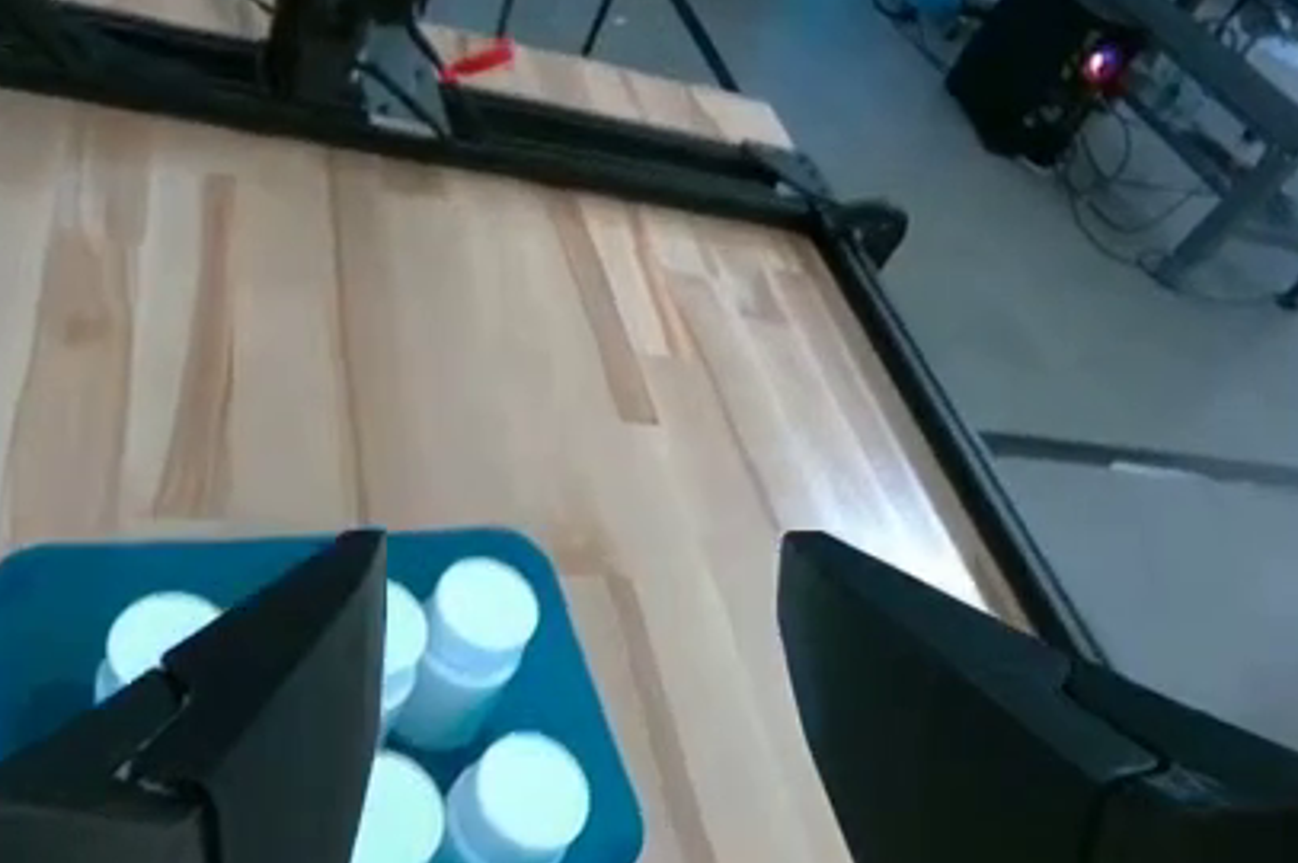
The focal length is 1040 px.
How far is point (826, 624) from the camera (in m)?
0.095
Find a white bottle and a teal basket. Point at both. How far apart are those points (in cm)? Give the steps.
White bottle: pixel (484, 605), depth ≈ 34.3 cm
Teal basket: pixel (62, 586), depth ≈ 32.1 cm
Offset across the image ≈ 13.0 cm
Depth offset = 34.3 - 32.1 = 2.2 cm
Total distance = sqrt(offset across the image^2 + depth offset^2) = sqrt(13.0^2 + 2.2^2) = 13.2 cm
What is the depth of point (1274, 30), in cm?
319.4
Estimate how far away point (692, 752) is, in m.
0.418
